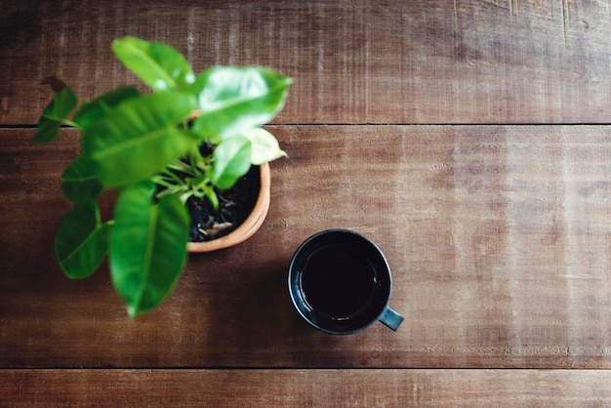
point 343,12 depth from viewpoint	84.6cm
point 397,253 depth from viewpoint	82.5cm
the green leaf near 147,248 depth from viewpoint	60.8cm
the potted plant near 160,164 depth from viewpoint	59.1cm
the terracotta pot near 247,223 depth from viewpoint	73.8cm
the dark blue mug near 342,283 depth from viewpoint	79.4cm
